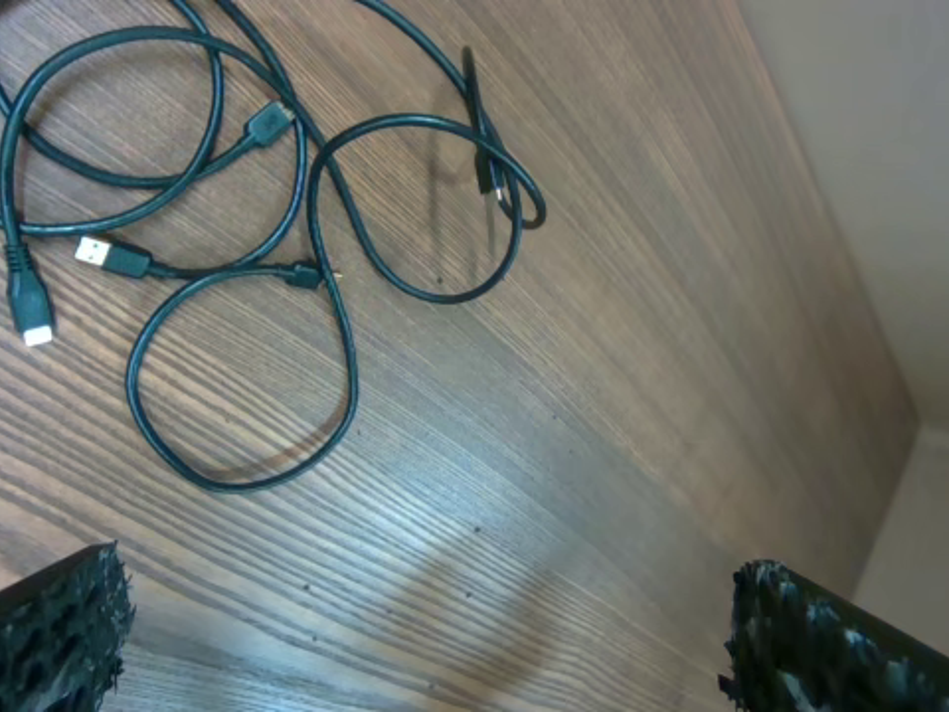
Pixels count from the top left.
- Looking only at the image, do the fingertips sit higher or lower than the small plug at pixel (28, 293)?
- Lower.
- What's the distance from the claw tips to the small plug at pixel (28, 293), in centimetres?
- Roughly 25.9 cm.
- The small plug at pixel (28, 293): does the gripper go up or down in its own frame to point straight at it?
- Down.
